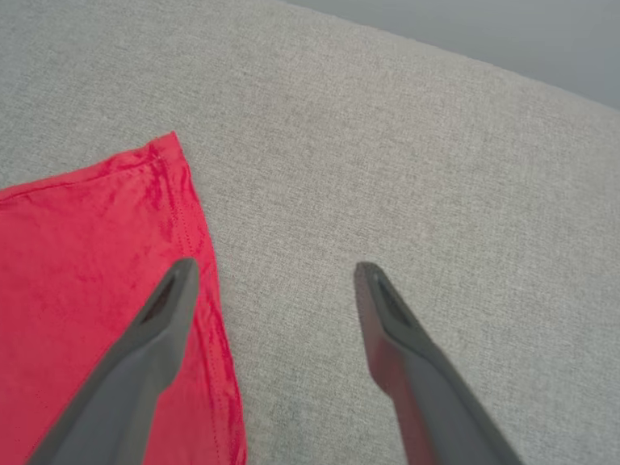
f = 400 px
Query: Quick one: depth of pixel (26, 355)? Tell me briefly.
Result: About 189 mm.
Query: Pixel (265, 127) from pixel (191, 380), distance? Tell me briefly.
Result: Looks like 167 mm.
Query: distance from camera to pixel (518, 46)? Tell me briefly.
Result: 490 mm from the camera.
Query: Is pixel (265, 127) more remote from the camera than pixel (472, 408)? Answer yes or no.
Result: yes
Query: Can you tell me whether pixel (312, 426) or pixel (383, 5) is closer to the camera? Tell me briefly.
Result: Pixel (312, 426).
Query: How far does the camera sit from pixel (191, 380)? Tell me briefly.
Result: Depth: 200 mm.
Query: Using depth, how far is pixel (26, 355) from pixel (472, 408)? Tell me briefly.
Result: Roughly 215 mm in a straight line.
